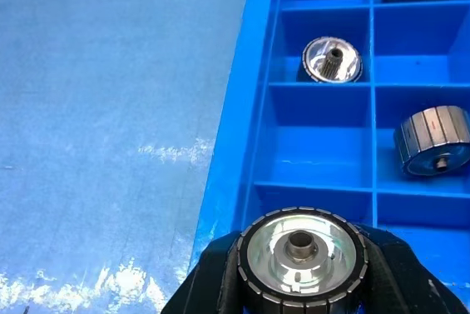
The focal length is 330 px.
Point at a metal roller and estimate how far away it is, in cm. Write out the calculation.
Pixel: (302, 255)
Edge pixels: (240, 280), (364, 274)
Size in the image = sqrt((364 - 240)^2 + (280 - 274)^2) = 124 px
Real size: about 3.2 cm
Distance from the camera = focal length * real size / size in the image = 330 * 3.2 / 124 = 8.5 cm
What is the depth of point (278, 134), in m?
0.19
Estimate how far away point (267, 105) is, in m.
0.16
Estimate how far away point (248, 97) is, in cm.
13.8
